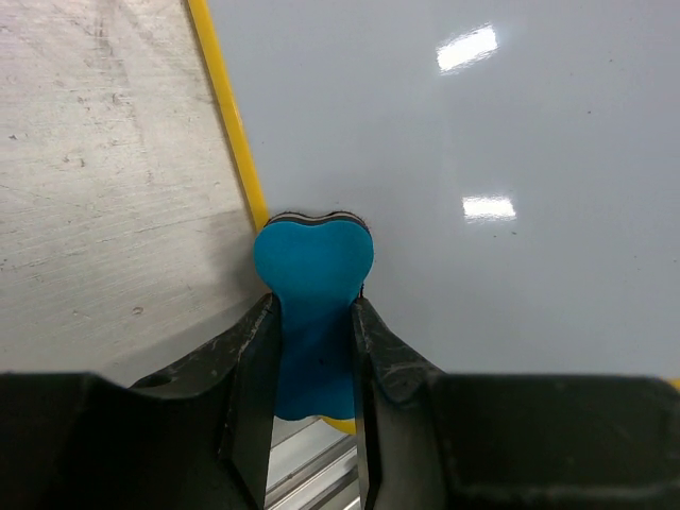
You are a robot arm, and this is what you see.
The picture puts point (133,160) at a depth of five inches.
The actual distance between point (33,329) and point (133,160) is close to two inches.
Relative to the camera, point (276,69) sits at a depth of six inches.
